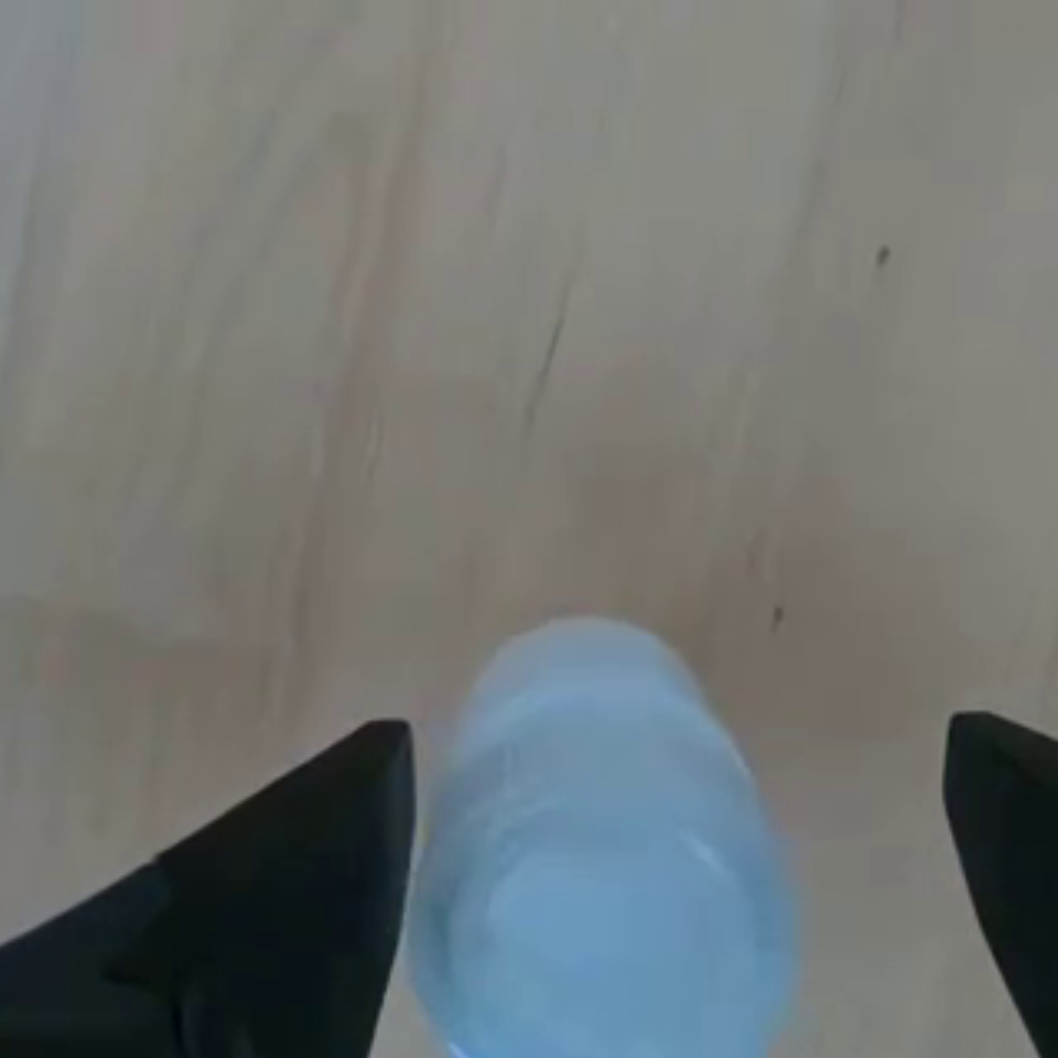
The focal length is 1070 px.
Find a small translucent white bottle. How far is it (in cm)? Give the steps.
Position in the image: (610, 881)
Opposite edges: (409, 955), (758, 804)
Size in pixels = √((758 − 409)² + (955 − 804)²) = 380 px
True size ≈ 3.3 cm
Depth = focal length × true size / size in pixels = 1070 × 3.3 / 380 = 9.3 cm
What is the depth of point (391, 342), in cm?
13.5
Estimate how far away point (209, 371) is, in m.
0.135
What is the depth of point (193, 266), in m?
0.134
